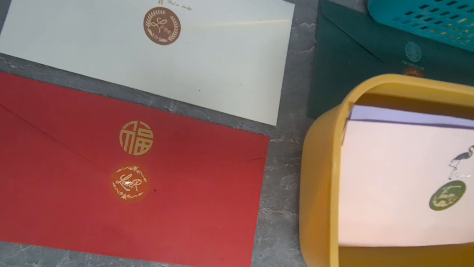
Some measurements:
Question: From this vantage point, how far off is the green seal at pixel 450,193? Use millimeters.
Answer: Relative to the camera, the green seal at pixel 450,193 sits at a depth of 201 mm.

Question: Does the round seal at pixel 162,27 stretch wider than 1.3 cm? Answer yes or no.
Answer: yes

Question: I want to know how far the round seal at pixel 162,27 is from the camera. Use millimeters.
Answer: Seen from the camera, the round seal at pixel 162,27 lies at a depth of 210 mm.

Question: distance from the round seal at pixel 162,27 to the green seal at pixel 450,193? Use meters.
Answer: The vector from the round seal at pixel 162,27 to the green seal at pixel 450,193 has a length of 0.262 m.

